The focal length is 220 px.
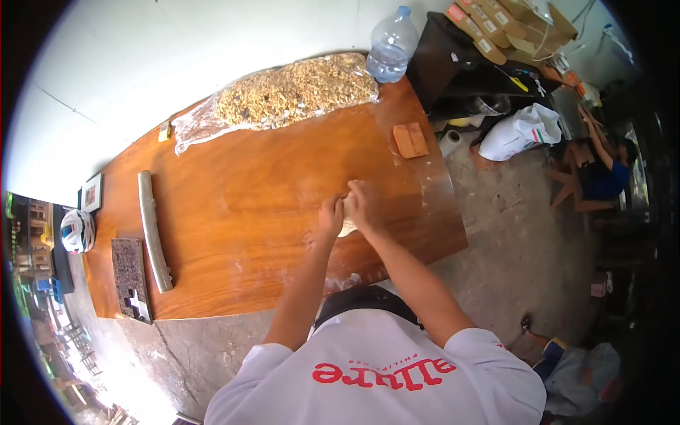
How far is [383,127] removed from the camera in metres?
0.75

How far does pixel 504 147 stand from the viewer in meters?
1.27

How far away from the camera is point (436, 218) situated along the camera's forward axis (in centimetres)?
72.0

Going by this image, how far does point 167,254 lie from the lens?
0.67 meters

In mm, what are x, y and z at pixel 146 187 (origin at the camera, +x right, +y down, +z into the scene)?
(-812, -98, 645)

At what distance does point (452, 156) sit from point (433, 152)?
3.277 feet

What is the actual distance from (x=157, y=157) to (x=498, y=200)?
2.34m

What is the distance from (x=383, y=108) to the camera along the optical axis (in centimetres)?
74.5

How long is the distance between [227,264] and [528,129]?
1861 millimetres

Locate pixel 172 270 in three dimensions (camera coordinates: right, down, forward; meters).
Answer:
(-0.678, 0.242, 0.670)

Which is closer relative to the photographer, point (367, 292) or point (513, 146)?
point (367, 292)

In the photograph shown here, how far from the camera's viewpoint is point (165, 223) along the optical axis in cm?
67.0

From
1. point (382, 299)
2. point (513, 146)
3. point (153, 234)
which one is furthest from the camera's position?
point (513, 146)

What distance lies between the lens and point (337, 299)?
0.56 meters

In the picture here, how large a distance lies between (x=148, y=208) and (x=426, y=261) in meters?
1.10

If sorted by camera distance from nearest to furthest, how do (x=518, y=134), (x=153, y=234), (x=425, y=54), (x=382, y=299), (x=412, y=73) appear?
(x=382, y=299) < (x=153, y=234) < (x=425, y=54) < (x=412, y=73) < (x=518, y=134)

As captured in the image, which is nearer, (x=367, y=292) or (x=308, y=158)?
(x=367, y=292)

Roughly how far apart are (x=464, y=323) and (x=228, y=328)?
1.72m

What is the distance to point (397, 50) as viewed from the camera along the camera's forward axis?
651mm

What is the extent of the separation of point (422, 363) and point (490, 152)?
181.7 centimetres

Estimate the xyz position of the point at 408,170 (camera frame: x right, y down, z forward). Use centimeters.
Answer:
(24.3, -14.3, 74.0)

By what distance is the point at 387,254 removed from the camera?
487 millimetres

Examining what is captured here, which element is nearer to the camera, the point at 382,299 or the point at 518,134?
the point at 382,299
